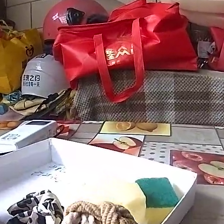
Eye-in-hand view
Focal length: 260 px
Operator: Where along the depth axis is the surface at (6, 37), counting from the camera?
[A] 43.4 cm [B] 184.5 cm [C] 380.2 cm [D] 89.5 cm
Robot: D
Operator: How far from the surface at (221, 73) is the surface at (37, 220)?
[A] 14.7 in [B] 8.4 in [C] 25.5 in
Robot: C
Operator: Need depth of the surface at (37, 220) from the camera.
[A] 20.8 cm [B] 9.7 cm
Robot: A
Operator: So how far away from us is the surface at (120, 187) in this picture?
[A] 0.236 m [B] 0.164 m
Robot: A
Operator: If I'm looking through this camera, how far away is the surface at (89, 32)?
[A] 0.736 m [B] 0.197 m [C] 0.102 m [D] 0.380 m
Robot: A
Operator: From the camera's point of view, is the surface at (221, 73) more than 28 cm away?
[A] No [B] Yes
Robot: B
